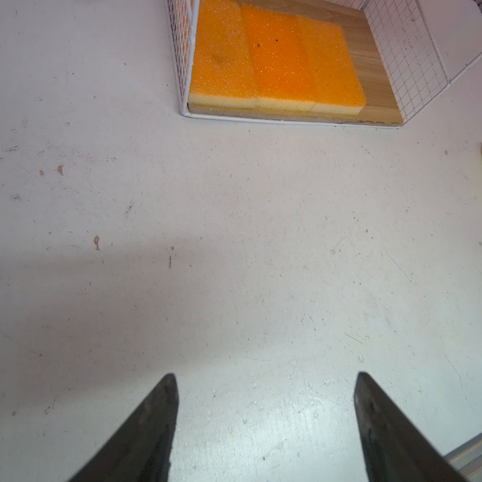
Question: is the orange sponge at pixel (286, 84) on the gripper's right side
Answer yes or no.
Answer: yes

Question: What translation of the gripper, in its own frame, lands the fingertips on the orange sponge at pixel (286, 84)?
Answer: 0.026 m to the right / 0.094 m up / 0.262 m forward

